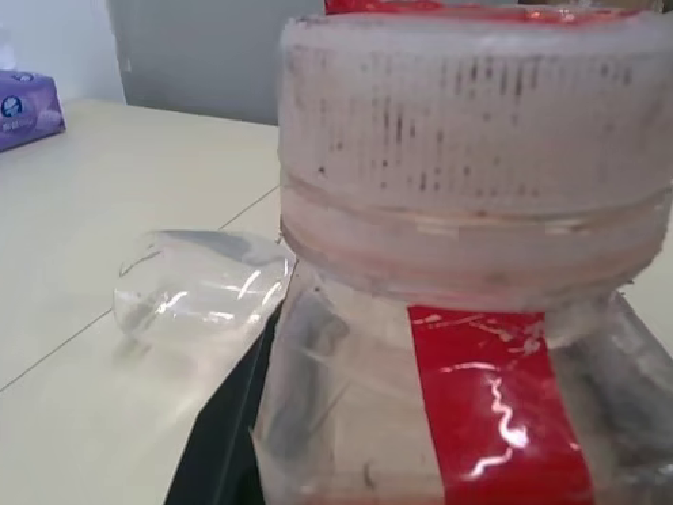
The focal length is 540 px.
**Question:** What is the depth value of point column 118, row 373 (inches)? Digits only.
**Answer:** 11.0

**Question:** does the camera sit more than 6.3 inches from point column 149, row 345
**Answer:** yes

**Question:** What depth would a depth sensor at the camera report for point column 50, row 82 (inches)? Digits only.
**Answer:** 24.2

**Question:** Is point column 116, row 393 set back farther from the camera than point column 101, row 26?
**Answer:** no

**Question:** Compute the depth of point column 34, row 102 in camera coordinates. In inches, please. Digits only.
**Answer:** 23.6

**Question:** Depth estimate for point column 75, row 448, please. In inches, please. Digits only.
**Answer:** 9.5

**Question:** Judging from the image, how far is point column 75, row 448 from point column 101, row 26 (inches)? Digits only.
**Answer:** 28.1

